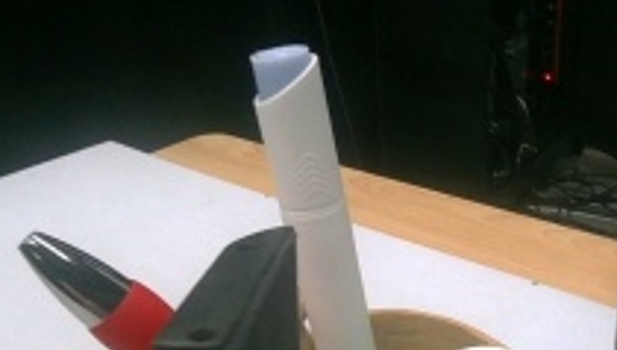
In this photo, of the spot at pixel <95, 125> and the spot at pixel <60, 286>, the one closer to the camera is the spot at pixel <60, 286>.
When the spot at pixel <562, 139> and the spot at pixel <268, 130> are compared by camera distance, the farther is the spot at pixel <562, 139>.
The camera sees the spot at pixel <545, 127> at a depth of 196.8 centimetres.
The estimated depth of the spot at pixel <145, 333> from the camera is 10.7 centimetres.
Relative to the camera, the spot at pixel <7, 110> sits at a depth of 114.3 centimetres.
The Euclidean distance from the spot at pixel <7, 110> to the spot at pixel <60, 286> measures 114.2 centimetres.
